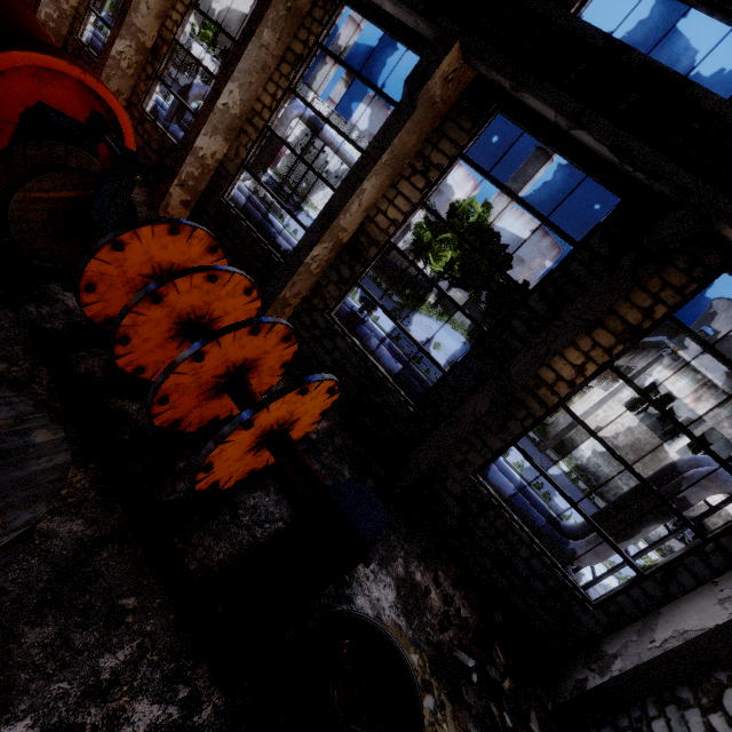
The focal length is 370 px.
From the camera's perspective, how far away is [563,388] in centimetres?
625

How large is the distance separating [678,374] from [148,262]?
29563 millimetres

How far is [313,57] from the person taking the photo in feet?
27.7

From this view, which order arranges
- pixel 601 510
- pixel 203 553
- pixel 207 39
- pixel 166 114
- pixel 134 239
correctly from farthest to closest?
pixel 207 39
pixel 166 114
pixel 601 510
pixel 134 239
pixel 203 553

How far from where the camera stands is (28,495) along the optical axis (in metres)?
2.64

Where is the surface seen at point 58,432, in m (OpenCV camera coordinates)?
(-2.61, 0.57, 3.11)

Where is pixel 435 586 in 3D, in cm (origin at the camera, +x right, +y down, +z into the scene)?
(118, 374, 622)

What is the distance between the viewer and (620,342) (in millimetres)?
5887

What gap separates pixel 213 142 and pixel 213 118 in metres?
0.54

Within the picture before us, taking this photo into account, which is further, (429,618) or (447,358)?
(447,358)

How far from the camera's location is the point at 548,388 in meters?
6.35

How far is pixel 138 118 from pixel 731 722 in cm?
1708

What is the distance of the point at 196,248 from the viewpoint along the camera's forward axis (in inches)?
196

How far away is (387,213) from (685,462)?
931 cm

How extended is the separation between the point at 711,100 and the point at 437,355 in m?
19.3

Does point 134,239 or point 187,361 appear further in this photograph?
point 134,239

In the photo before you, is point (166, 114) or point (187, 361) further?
point (166, 114)

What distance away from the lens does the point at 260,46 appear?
26.6ft

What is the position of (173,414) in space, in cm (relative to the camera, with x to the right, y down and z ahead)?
(-223, 56, 423)

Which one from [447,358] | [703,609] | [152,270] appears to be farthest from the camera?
[447,358]

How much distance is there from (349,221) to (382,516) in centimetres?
582

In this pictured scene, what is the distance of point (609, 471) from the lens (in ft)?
82.6

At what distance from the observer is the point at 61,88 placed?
598 centimetres
